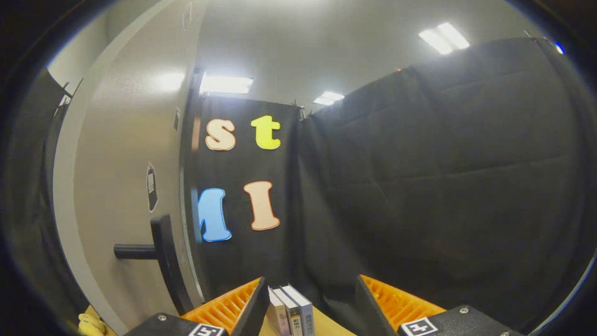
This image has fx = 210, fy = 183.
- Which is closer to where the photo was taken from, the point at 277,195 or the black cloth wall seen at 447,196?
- The black cloth wall seen at 447,196, it seems.
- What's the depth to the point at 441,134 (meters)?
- Estimated at 0.58m.
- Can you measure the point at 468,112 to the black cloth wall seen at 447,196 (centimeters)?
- About 35cm, straight-line.
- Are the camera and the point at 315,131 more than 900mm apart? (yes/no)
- yes
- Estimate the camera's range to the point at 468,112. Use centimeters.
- Close to 49cm.
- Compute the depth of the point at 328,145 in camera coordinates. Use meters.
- Close to 1.14m.
